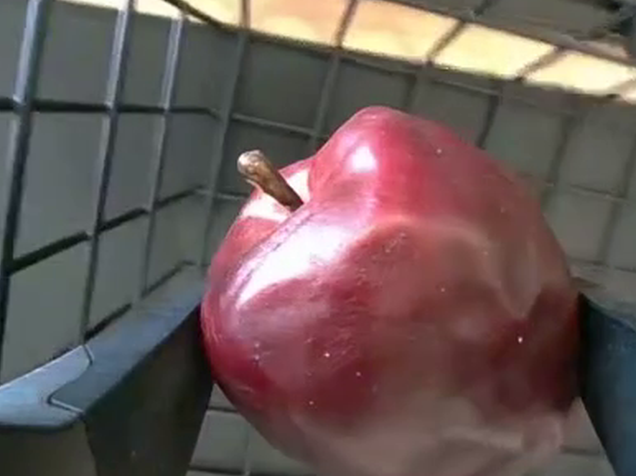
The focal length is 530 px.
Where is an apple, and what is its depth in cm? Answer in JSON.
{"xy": [389, 318], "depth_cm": 7.4}
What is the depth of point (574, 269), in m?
0.206
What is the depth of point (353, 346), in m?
0.074
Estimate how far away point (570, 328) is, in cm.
9.0
